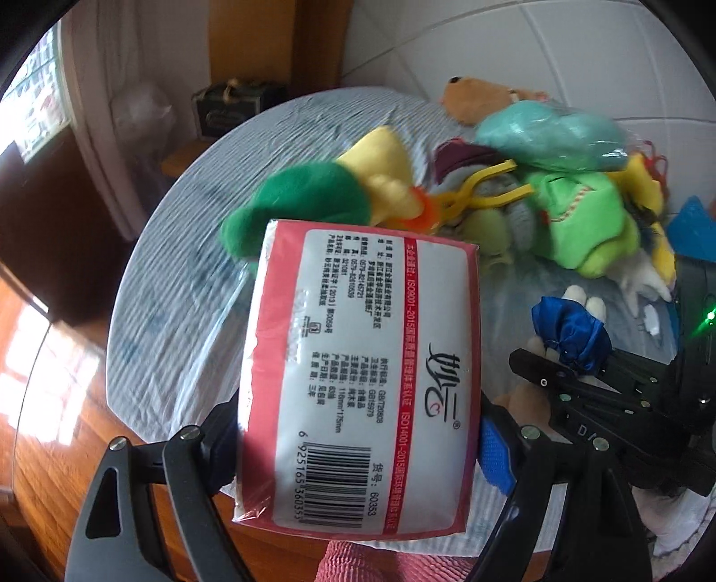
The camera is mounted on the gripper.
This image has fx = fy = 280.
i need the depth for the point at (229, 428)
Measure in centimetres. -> 7.5
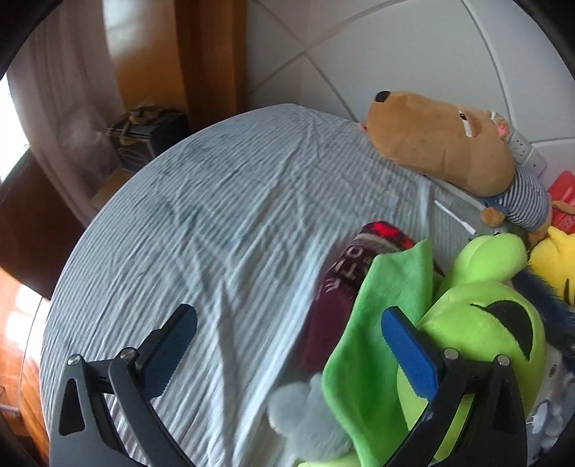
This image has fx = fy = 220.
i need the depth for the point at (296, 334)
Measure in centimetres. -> 20.0
